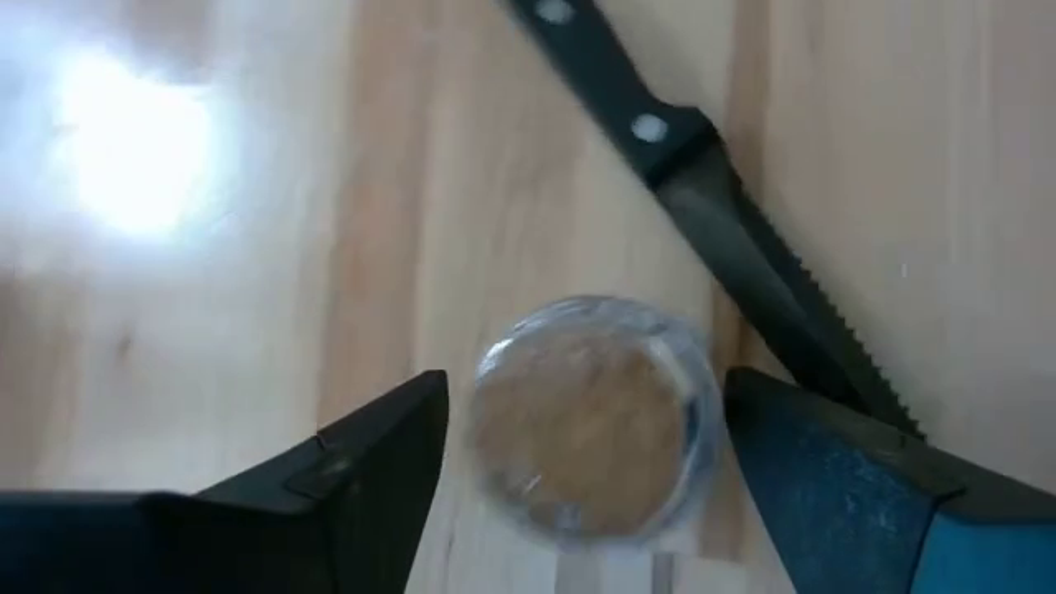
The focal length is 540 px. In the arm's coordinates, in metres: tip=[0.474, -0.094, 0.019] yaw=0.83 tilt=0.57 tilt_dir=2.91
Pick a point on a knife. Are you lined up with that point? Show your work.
Knife: at (665, 137)
Spot straight below the gripper: (593, 392)
Error right in the picture ≈ 0.018 m
Error up in the picture ≈ 0.056 m
Picture right, in the arm's axes = (cos(yaw), sin(yaw)) = (cos(0.83), sin(0.83)) = (0.675, 0.738)
Picture up, in the arm's axes = (-sin(yaw), cos(yaw)) = (-0.738, 0.675)
Move = error right · picture right + error up · picture up = 0.018 · (0.675, 0.738) + 0.056 · (-0.738, 0.675) = (-0.029, 0.051) m
New position = tip + move = (0.474, -0.094) + (-0.029, 0.051) = (0.445, -0.043) m
Length of the move = √((-0.029)² + 0.051²) = 0.059 m
Lined up (within 0.02 m)? 0.059 ≥ 0.02, so no
